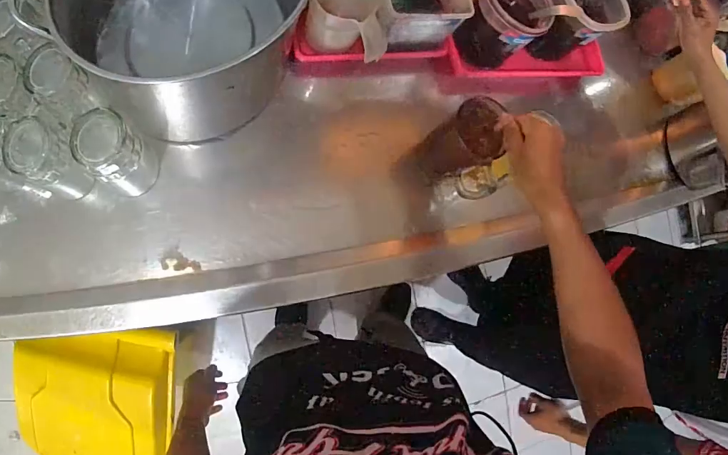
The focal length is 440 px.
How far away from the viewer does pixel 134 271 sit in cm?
57.1

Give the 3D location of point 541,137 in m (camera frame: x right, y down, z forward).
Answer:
(0.212, -0.104, 0.485)

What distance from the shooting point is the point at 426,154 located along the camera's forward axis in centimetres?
67.1

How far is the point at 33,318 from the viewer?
1.675 ft

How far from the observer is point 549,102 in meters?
0.79

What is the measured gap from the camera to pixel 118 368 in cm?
76.9

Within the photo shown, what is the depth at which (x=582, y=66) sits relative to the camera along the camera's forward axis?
78.5cm

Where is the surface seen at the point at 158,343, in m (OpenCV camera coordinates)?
(-0.433, 0.254, 0.840)

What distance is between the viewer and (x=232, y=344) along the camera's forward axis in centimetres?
136.4

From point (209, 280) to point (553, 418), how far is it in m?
0.73

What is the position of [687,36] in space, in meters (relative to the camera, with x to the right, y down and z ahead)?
(0.509, -0.284, 0.497)

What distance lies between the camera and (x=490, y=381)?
152.3 cm

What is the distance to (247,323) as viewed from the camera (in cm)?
137.5
